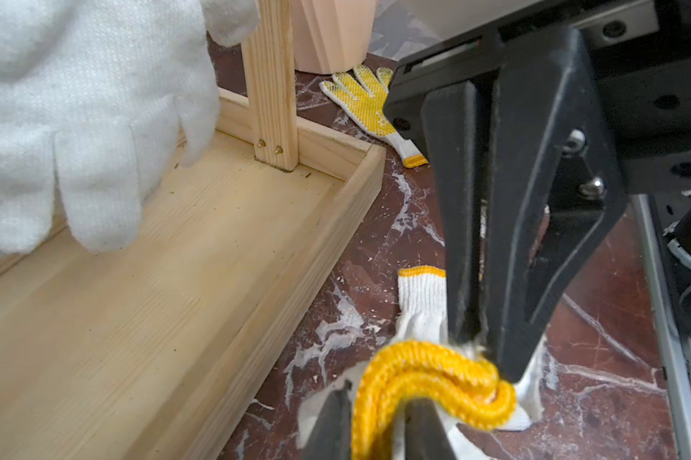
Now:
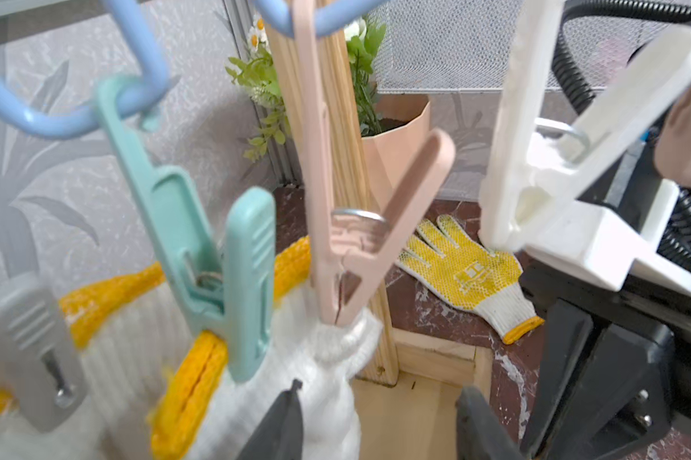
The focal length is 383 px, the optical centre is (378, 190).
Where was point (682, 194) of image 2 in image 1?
out of view
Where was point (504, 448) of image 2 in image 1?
on the gripper
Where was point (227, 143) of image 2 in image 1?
out of view
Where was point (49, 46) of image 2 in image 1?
out of view
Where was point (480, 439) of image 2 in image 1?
on the gripper
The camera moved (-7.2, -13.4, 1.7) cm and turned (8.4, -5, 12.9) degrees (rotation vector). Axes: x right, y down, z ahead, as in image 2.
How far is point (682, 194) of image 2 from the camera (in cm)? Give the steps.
Match in image 1: out of view, so can't triangulate
Depth ≈ 14.9 cm
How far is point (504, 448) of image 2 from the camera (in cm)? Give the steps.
Match in image 1: it moves with the camera, so can't triangulate
Depth ≈ 7.2 cm
